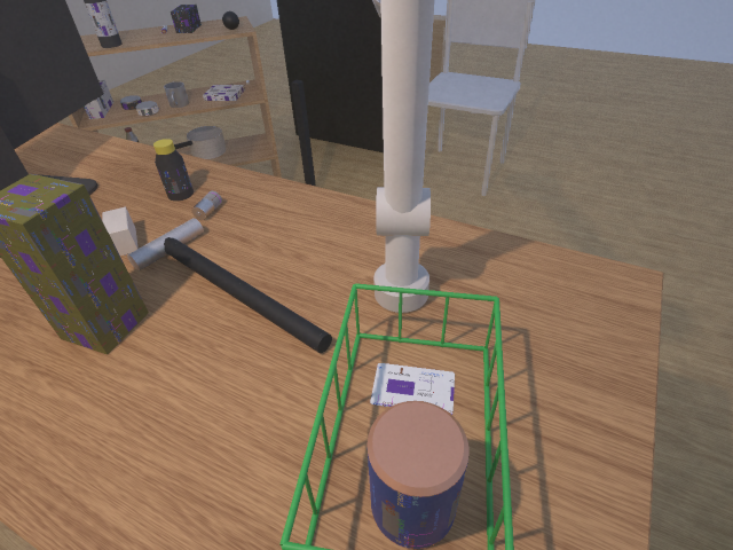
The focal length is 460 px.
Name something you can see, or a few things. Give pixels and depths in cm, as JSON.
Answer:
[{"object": "battery", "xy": [206, 205], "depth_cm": 74.1}, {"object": "bottle", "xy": [172, 171], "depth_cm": 75.9}, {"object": "block", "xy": [120, 230], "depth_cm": 66.3}, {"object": "box", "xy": [68, 261], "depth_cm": 47.2}]

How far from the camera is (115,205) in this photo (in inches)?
31.17

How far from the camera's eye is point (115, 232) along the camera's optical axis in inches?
26.03

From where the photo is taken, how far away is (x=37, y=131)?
0.792 m

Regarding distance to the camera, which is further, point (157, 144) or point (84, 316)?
point (157, 144)

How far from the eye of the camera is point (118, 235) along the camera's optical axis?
66.6 centimetres

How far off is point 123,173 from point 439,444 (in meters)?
0.809

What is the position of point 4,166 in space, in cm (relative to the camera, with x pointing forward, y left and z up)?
(71.3, 56.0, 16.7)

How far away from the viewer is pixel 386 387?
0.499 m

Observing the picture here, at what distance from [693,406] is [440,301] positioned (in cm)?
135.4

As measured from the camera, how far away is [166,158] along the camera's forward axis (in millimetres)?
748

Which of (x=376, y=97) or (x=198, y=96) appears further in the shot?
(x=376, y=97)

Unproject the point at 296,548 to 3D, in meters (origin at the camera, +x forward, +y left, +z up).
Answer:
(0.307, 0.047, -0.181)

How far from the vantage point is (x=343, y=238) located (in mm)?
700

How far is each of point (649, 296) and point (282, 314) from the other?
0.463m

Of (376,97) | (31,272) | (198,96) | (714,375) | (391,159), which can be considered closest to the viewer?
(391,159)

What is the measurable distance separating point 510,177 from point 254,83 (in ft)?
4.683

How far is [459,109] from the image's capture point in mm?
2192
